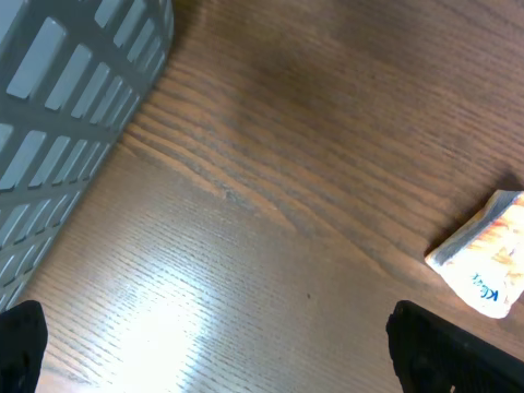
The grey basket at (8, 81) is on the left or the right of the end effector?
left
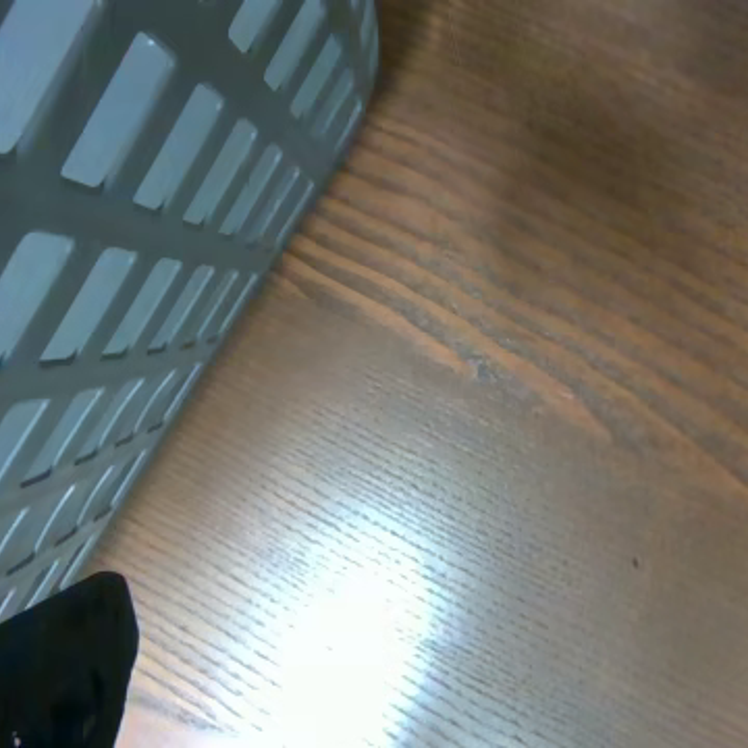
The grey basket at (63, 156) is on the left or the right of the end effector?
left
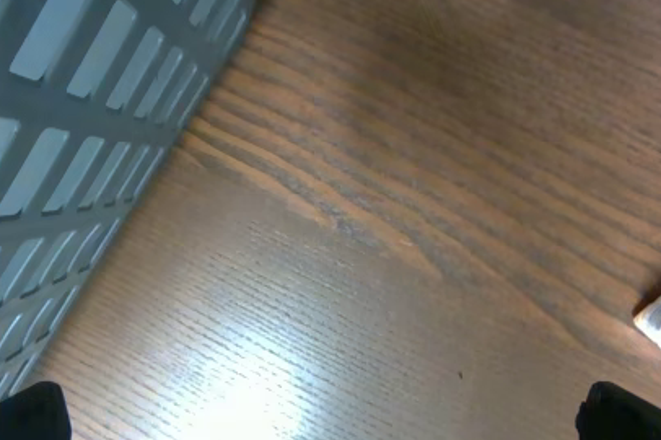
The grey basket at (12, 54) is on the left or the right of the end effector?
left
